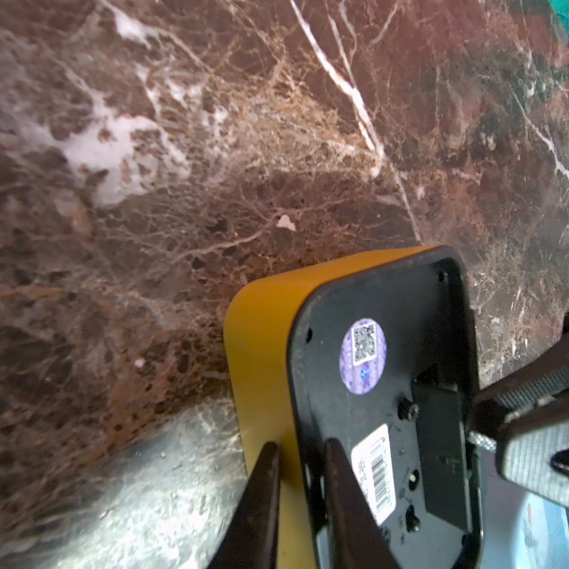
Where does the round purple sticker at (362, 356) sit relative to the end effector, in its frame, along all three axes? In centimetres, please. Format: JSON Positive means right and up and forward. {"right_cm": 2.1, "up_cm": 1.8, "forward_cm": 2.1}
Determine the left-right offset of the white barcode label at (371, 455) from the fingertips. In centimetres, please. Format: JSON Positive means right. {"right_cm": 2.5}
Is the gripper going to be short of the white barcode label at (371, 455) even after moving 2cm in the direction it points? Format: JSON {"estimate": false}
